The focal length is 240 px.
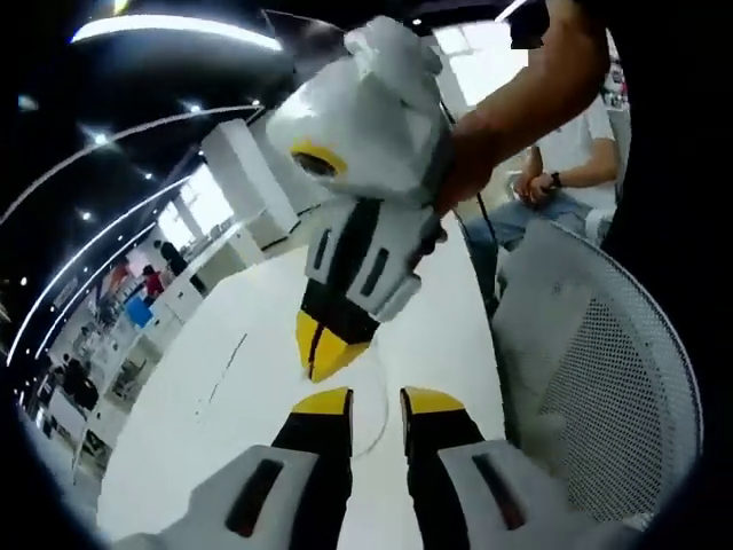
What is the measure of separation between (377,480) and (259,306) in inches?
24.63

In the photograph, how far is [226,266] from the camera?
2.929 metres

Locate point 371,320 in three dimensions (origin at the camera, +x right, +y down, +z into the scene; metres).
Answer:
(-0.001, 0.026, 0.141)

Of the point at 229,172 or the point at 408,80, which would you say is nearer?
the point at 408,80

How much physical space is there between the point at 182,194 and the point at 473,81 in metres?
6.244

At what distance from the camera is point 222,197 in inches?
160.79

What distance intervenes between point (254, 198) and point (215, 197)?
1302 millimetres

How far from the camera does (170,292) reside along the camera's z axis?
1.708 meters

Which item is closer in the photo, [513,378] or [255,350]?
[513,378]

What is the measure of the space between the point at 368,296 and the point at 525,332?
0.224 meters

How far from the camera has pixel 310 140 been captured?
8.1 cm

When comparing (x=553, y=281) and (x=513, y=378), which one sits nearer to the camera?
(x=553, y=281)

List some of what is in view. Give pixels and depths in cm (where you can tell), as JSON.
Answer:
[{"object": "seated person", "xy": [573, 160]}, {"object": "bag", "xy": [369, 442], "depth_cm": 25.6}]

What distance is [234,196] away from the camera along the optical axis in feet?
12.434

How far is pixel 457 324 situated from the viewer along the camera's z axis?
35.6cm

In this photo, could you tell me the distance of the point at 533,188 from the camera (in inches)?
30.44

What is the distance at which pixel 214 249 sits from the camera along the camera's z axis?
264.1cm

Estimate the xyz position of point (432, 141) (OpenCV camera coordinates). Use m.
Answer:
(0.025, -0.057, 0.090)
